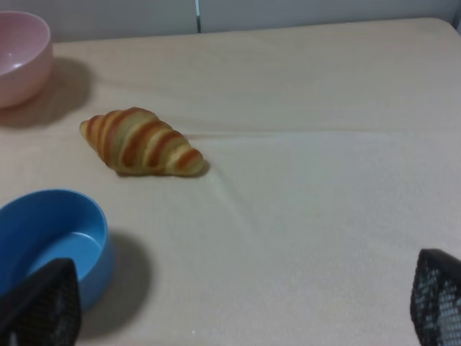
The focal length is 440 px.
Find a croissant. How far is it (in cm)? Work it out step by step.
Position in the image: (137, 144)
Endpoints: (87, 140), (188, 142)
Size in pixels = √((188 − 87)² + (142 − 140)²) = 101 px
Actual size ≈ 11.5 cm
Depth = focal length × actual size ÷ size in pixels = 440 × 11.5 ÷ 101 = 50.1 cm
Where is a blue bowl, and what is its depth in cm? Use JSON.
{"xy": [47, 225], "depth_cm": 43.5}
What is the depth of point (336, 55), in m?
0.628
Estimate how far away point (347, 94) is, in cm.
57.4
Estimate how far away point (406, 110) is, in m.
0.552
